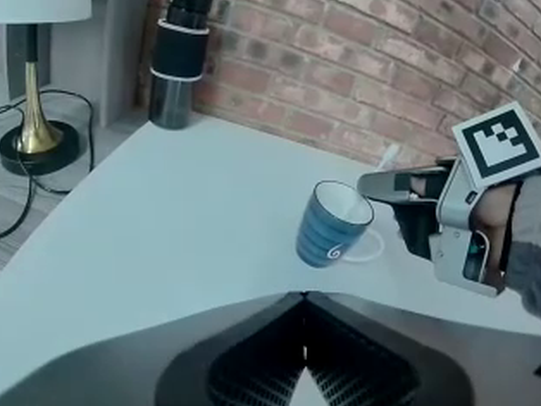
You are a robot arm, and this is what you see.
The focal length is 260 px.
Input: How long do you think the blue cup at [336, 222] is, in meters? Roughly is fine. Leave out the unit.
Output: 0.11
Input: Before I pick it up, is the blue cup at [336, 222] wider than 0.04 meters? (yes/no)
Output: Yes
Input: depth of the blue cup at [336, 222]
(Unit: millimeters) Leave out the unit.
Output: 263
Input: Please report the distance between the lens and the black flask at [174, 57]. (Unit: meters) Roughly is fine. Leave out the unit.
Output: 0.38
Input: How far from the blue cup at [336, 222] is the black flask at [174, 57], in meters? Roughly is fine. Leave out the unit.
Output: 0.36
